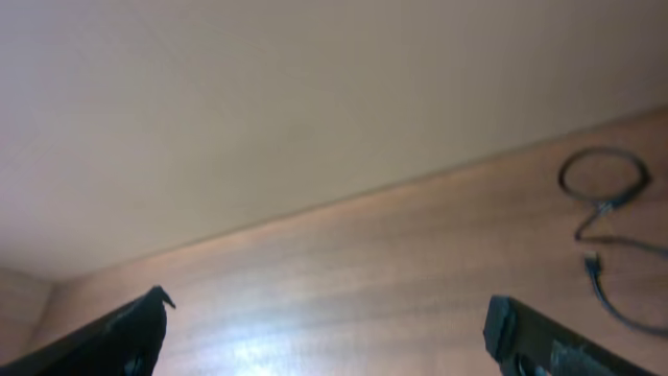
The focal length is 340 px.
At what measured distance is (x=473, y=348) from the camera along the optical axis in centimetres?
44.8

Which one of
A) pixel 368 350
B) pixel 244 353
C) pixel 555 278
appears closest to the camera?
pixel 555 278

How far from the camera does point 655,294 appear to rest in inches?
15.73

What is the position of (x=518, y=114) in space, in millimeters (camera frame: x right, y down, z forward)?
(279, -108, 501)

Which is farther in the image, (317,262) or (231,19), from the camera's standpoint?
(317,262)

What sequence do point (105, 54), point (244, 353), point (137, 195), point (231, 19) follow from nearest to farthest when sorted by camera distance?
point (231, 19), point (105, 54), point (244, 353), point (137, 195)

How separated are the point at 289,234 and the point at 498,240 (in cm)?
37.7

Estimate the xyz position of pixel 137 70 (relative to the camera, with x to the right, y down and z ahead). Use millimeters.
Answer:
(-243, -146, 421)

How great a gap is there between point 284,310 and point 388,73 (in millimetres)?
427

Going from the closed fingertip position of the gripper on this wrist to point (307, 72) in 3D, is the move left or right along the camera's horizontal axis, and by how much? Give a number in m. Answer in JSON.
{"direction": "left", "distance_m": 0.030}

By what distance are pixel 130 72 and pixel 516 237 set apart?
57.4cm

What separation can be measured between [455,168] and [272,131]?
0.32 meters

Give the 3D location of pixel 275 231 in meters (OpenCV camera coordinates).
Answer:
(-0.115, 0.091, 0.699)

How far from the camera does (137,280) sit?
0.80 m

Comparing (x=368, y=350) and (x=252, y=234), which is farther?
(x=252, y=234)

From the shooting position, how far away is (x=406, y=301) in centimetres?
51.7

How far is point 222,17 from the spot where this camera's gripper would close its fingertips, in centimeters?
37.6

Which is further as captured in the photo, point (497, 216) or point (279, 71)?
point (497, 216)

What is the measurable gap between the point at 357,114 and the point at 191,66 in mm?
229

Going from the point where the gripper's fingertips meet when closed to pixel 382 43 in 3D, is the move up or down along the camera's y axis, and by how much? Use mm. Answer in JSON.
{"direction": "up", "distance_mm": 206}

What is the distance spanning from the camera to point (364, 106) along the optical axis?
48.1 cm

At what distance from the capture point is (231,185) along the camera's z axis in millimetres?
617

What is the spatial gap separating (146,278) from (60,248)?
0.693 feet

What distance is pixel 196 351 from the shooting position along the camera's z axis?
2.062 ft

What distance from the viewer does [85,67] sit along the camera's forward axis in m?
0.42

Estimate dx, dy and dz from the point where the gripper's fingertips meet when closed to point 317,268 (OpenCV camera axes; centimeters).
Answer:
(-2.3, 11.3, 51.6)

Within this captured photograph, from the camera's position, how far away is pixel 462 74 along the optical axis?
0.44 meters
